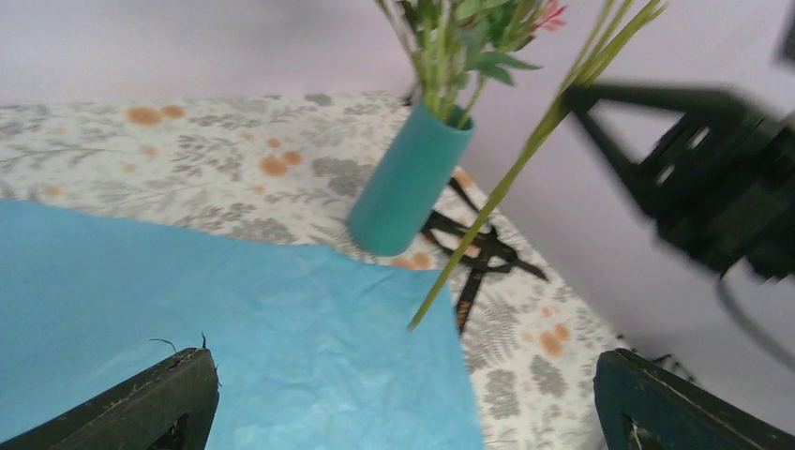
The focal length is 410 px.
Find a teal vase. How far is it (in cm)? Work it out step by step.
Position in the image: (390, 213)
Endpoints: (381, 162), (438, 196)
Span in the image = √((438 − 381)² + (196 − 162)²) = 66 px
Physical span ≈ 8.1 cm
Depth = focal length × physical span ÷ span in the image = 410 × 8.1 ÷ 66 = 50.3 cm
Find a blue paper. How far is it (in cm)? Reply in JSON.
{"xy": [337, 382], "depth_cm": 42.5}
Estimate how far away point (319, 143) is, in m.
0.671
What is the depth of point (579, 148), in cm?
72.4
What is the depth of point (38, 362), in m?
0.328
